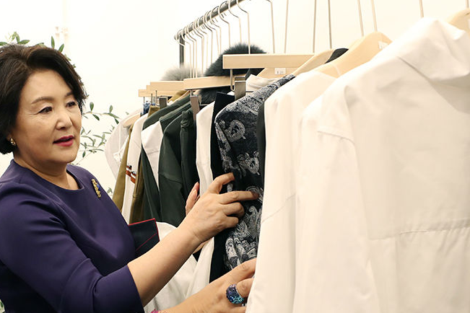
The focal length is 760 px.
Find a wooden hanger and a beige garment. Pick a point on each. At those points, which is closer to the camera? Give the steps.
Wooden hanger: pixel (263, 60), depth ≈ 161.1 cm
Beige garment: pixel (122, 173), depth ≈ 228.4 cm
Comparison: 161.1 < 228.4
Answer: wooden hanger
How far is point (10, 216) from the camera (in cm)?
146.7
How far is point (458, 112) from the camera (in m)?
1.179
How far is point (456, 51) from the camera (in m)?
1.120
